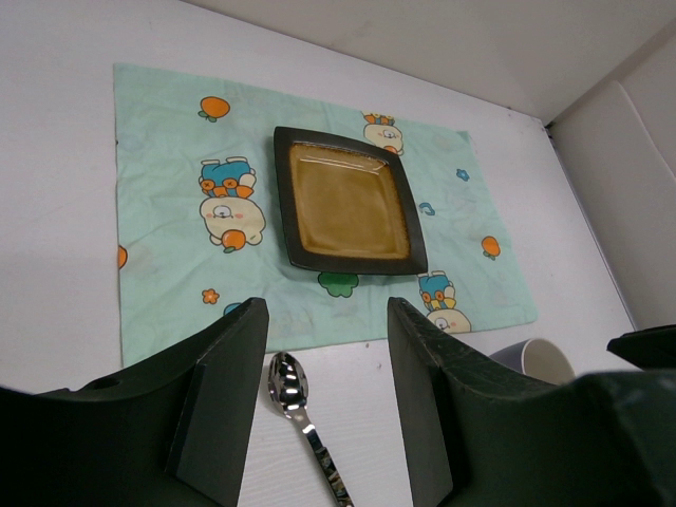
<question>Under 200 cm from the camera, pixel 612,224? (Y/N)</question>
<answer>Y</answer>
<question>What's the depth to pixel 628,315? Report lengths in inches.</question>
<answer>Close to 29.6 in.</answer>
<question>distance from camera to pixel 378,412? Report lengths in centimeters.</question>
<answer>Somewhere near 43.9 cm.</answer>
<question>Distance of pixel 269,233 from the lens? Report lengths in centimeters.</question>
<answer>Roughly 46.4 cm.</answer>
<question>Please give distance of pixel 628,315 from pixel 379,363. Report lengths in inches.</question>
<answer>Roughly 22.3 in.</answer>
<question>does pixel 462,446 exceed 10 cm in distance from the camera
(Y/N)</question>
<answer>N</answer>
